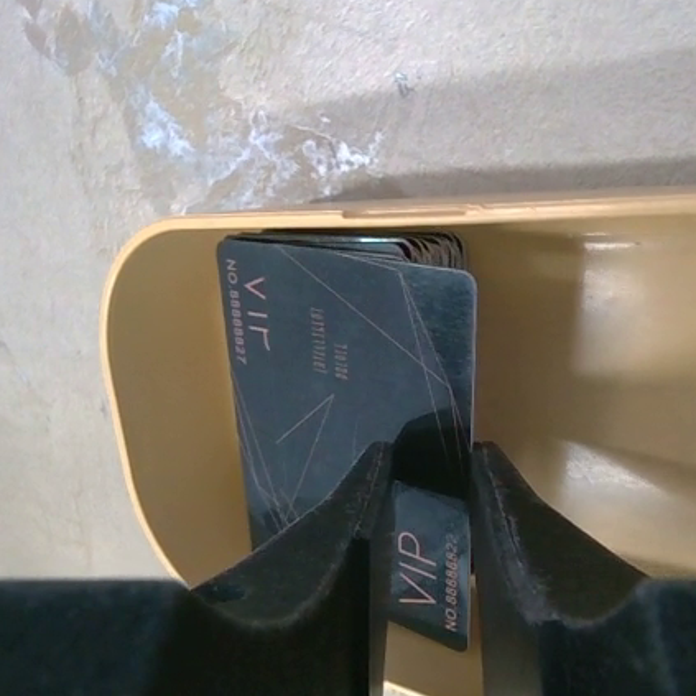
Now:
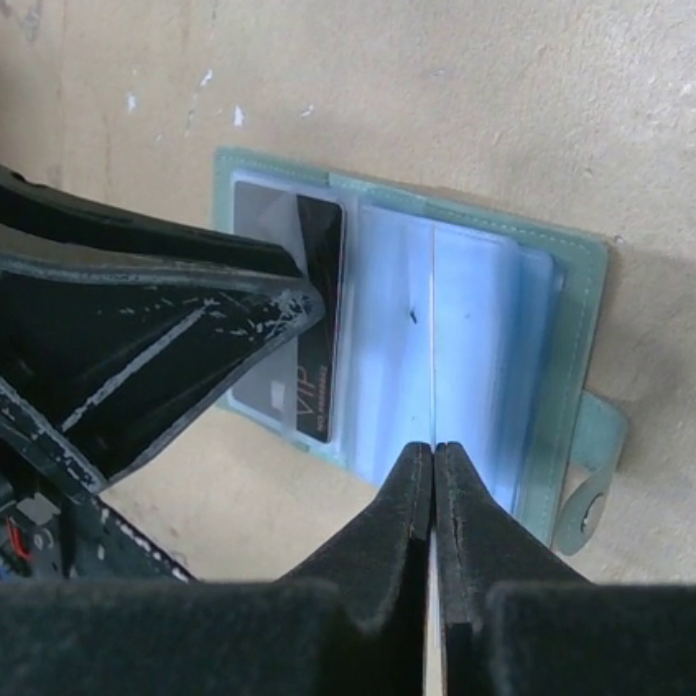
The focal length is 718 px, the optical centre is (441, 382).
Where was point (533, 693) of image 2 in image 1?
on the gripper
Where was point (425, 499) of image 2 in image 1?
on the gripper
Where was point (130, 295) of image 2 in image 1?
out of view
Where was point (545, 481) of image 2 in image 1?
out of view
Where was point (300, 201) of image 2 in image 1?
out of view
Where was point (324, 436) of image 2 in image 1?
out of view
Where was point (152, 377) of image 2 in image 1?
out of view
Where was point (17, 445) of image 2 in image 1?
moved
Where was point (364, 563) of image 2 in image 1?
on the gripper
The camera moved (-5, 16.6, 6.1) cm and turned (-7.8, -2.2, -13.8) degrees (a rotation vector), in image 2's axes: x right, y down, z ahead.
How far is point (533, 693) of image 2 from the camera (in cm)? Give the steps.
In image 1: it moves with the camera, so can't triangulate
Depth ≈ 3.1 cm
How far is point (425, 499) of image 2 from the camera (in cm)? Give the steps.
In image 1: it moves with the camera, so can't triangulate
Depth ≈ 11.0 cm
